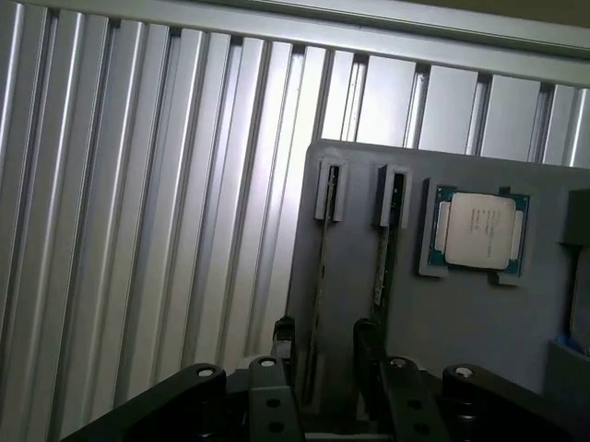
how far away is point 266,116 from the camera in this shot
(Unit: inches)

9.1 in.

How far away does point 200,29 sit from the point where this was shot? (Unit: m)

0.230 m.

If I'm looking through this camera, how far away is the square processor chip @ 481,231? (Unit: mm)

206 mm.

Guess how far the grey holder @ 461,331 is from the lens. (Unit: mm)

221 mm.

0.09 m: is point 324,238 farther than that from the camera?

Yes.

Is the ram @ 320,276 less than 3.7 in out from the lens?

No.

